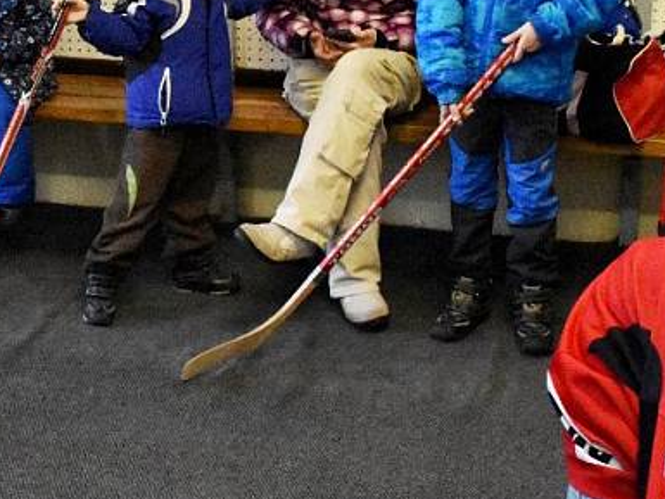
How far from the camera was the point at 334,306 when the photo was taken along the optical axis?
3.37 metres

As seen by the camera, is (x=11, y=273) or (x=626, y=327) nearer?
(x=626, y=327)

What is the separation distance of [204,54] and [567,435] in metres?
1.94

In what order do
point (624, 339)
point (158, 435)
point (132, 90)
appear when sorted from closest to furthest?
1. point (624, 339)
2. point (158, 435)
3. point (132, 90)

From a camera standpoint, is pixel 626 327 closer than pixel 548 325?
Yes

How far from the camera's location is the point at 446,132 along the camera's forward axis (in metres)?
3.01

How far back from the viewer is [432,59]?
3.10 metres

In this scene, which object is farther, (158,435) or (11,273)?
(11,273)

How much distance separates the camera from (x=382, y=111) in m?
3.30

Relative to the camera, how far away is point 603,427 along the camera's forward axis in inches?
57.5

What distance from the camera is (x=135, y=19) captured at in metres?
3.15

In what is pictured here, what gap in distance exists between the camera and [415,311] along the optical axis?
132 inches

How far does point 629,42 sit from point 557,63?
11.0 inches

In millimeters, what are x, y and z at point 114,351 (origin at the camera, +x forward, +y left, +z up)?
(3091, 484, -227)

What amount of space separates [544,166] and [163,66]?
36.2 inches

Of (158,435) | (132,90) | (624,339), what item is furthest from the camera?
(132,90)

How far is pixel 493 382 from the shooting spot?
295 centimetres

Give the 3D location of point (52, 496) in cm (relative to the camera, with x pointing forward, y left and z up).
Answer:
(247, 50, -44)

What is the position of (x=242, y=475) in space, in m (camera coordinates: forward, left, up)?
(2.54, 0.16, -0.42)

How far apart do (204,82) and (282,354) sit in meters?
0.69

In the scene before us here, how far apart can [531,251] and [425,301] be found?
36 cm

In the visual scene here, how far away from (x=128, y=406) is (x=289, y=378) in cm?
35

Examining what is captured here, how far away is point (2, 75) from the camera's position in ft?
11.9
